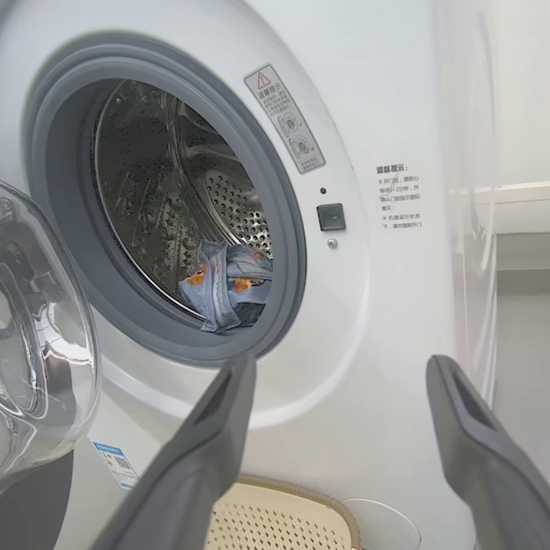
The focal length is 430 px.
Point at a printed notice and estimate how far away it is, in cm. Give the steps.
Location: (397, 184)
Edge pixels: (396, 164), (403, 229)
Apparent span = √((403 - 396)² + (229 - 164)²) = 65 px
Actual span ≈ 4.6 cm
Distance = focal length · actual span / apparent span = 430 · 4.6 / 65 = 30.4 cm
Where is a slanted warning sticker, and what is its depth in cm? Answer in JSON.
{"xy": [264, 83], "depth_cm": 32.6}
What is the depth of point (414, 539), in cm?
52.4
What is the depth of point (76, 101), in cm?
42.1
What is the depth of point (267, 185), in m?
0.365
